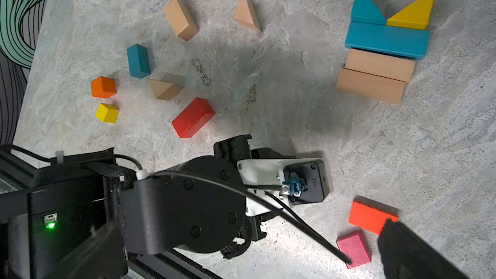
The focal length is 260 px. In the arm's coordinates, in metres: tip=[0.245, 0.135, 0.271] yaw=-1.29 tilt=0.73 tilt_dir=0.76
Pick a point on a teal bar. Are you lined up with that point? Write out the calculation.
Teal bar: at (386, 40)
Going straight down, the gripper lands at: (328, 185)
Error right in the image ≈ 0.077 m
Error up in the image ≈ 0.166 m
Image right, in the arm's axes = (cos(yaw), sin(yaw)) = (cos(-1.29), sin(-1.29)) = (0.277, -0.961)
Image up, in the arm's axes = (-sin(yaw), cos(yaw)) = (0.961, 0.277)
Move = error right × image right + error up × image up = 0.077 × (0.277, -0.961) + 0.166 × (0.961, 0.277) = (0.181, -0.028) m
Goal = tip + move = (0.245, 0.135) + (0.181, -0.028) = (0.426, 0.107) m
Distance to move = √(0.181² + (-0.028)²) = 0.183 m
Lined up (within 0.02 m)? 0.183 ≥ 0.02, so no
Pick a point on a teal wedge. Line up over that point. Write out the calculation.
Teal wedge: at (365, 5)
Going straight down, the gripper lands at: (328, 185)
Error right in the image ≈ 0.054 m
Error up in the image ≈ 0.205 m
Image right, in the arm's axes = (cos(yaw), sin(yaw)) = (cos(-1.29), sin(-1.29)) = (0.277, -0.961)
Image up, in the arm's axes = (-sin(yaw), cos(yaw)) = (0.961, 0.277)
Move = error right × image right + error up × image up = 0.054 × (0.277, -0.961) + 0.205 × (0.961, 0.277) = (0.212, 0.005) m
Goal = tip + move = (0.245, 0.135) + (0.212, 0.005) = (0.457, 0.140) m
Distance to move = √(0.212² + 0.005²) = 0.212 m
Lined up before moving (within 0.02 m)? 0.212 ≥ 0.02, so no
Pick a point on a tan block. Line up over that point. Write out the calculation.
Tan block: at (180, 18)
Going straight down, the gripper lands at: (328, 185)
Error right in the image ≈ -0.221 m
Error up in the image ≈ 0.241 m
Image right, in the arm's axes = (cos(yaw), sin(yaw)) = (cos(-1.29), sin(-1.29)) = (0.277, -0.961)
Image up, in the arm's axes = (-sin(yaw), cos(yaw)) = (0.961, 0.277)
Move = error right × image right + error up × image up = -0.221 × (0.277, -0.961) + 0.241 × (0.961, 0.277) = (0.170, 0.279) m
Goal = tip + move = (0.245, 0.135) + (0.170, 0.279) = (0.415, 0.414) m
Distance to move = √(0.170² + 0.279²) = 0.327 m
Lined up before moving (within 0.02 m)? 0.327 ≥ 0.02, so no
